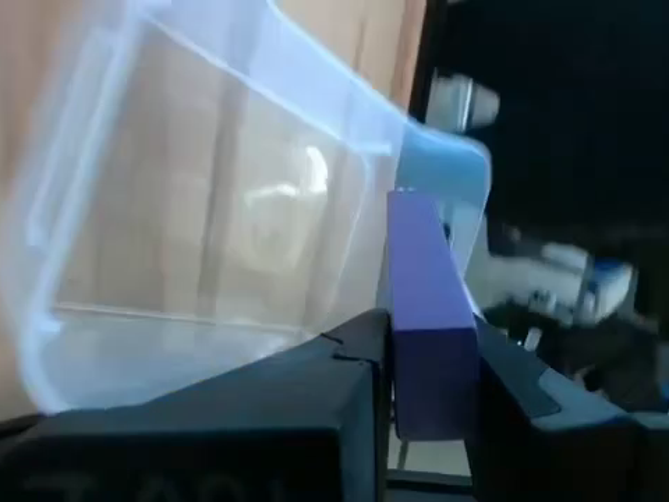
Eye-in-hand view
What is the depth value of the blue bar near column 427, row 328?
a) 77 mm b) 40 mm
=> a
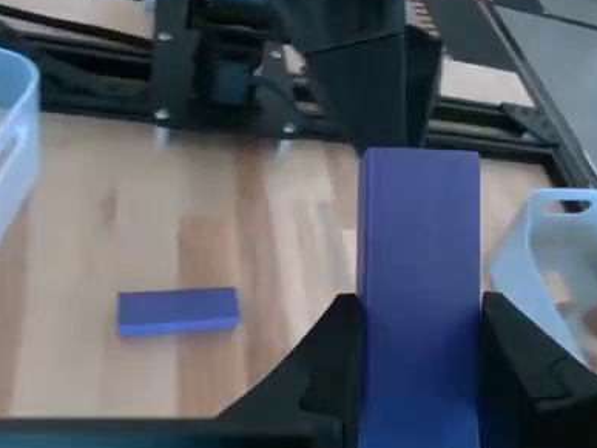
What is the depth value of the dark blue bar near column 421, row 246?
a) 167 mm b) 96 mm
=> b
